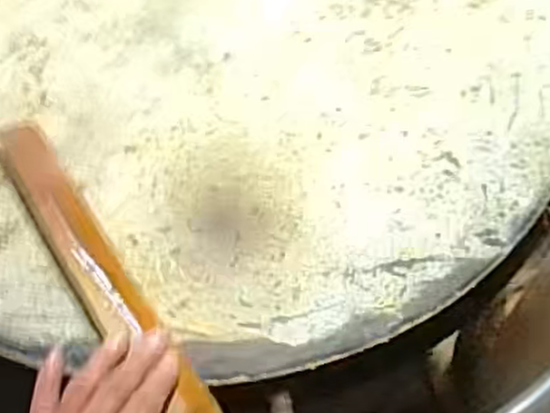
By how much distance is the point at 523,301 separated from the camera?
3.282 feet

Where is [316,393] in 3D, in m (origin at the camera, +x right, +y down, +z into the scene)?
(0.046, 0.217, 0.829)

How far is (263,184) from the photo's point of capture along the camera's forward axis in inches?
20.86

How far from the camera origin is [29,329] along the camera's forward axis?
1.536 feet

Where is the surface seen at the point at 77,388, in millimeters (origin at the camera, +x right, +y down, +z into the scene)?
(-117, 107, 412)

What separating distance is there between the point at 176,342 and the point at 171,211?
0.340ft

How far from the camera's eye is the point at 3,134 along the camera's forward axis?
1.767 feet

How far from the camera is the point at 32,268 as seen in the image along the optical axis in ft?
1.604

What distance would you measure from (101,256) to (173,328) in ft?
0.245

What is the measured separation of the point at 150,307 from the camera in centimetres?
47.4

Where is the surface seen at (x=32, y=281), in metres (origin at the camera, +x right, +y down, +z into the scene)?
(-0.170, 0.053, 0.484)

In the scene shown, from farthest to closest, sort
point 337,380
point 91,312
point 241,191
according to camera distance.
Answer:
point 337,380, point 241,191, point 91,312

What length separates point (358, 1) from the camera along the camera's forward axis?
63.1 centimetres

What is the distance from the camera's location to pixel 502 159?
1.819ft

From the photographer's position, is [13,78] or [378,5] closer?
[13,78]

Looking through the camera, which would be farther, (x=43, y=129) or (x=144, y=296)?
(x=43, y=129)

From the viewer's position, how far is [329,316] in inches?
18.95

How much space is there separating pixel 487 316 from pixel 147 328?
0.688m

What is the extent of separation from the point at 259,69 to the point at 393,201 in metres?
0.159

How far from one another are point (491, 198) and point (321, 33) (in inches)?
7.74

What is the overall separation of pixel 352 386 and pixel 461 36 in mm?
429

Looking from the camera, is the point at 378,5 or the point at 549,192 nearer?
the point at 549,192

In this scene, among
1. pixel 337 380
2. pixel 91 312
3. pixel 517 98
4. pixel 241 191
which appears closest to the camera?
pixel 91 312
